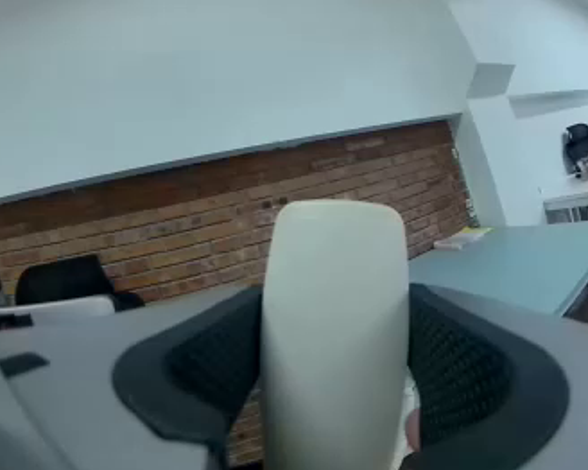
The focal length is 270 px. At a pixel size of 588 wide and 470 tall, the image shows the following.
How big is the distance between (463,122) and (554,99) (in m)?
1.609

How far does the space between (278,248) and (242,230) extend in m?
1.057

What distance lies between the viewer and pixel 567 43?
1.520m

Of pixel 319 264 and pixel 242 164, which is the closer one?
pixel 319 264

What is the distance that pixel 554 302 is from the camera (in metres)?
0.492

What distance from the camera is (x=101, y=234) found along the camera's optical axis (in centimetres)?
102.6

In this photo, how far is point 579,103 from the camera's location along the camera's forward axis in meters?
1.702

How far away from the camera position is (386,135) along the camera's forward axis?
1256 mm

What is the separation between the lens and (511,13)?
134.1cm

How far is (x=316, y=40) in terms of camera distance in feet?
3.356

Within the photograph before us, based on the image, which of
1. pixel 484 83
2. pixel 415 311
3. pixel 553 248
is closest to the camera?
pixel 415 311

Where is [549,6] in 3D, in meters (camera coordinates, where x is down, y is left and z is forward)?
(-2.434, -2.904, 1.492)

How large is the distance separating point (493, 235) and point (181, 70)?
5.145 feet

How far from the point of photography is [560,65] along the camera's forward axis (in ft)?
4.777

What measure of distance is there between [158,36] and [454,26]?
1.483 m

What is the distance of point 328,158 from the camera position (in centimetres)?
120.0

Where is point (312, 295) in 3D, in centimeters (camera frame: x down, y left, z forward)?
(2.0, -0.6, 9.3)

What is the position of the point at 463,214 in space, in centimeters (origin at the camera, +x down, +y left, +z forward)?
(-7.6, -94.9, 135.8)

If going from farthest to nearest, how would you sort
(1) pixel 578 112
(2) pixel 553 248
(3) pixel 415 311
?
1. (1) pixel 578 112
2. (2) pixel 553 248
3. (3) pixel 415 311

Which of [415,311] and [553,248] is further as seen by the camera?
[553,248]

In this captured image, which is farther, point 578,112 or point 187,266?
point 578,112

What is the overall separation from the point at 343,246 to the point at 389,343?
39 millimetres

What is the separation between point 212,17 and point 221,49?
0.182 metres
